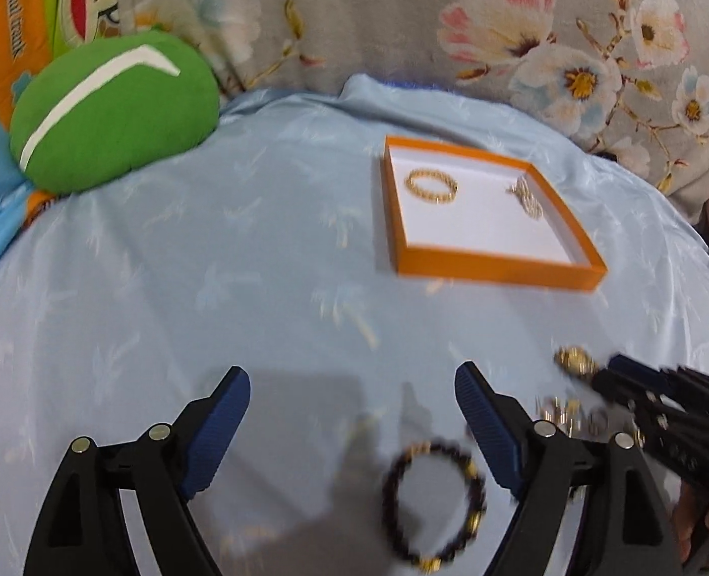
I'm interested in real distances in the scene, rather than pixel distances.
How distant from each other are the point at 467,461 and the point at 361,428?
0.201ft

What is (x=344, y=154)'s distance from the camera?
351 mm

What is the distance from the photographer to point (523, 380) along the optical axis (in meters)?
0.178

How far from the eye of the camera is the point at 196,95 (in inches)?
13.92

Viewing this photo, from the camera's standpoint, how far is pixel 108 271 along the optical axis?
20.1 cm

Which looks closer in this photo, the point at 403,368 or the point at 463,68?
the point at 403,368

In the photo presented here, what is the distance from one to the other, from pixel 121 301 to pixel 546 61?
62.5 centimetres

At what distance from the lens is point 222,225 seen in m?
0.249

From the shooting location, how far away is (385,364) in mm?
180

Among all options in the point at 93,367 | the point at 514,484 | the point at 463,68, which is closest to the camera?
the point at 514,484

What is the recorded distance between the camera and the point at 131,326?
0.173 m

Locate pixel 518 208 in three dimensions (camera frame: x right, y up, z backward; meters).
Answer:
(0.193, 0.093, -0.320)

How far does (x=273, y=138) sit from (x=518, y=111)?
390mm

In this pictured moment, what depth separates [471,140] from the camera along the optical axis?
1.201ft

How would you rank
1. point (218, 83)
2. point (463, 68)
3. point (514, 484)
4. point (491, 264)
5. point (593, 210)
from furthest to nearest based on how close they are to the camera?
point (218, 83) → point (463, 68) → point (593, 210) → point (491, 264) → point (514, 484)

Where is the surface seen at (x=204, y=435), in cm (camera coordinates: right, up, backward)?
(-4.2, -4.2, -7.3)

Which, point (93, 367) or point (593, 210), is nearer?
point (93, 367)

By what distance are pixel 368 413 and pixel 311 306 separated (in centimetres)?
8.0

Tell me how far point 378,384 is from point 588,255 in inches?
9.89

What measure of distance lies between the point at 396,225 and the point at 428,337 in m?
0.098

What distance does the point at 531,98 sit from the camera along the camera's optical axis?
39.2cm

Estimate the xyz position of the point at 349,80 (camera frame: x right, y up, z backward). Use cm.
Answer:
(-0.7, 30.9, -38.9)
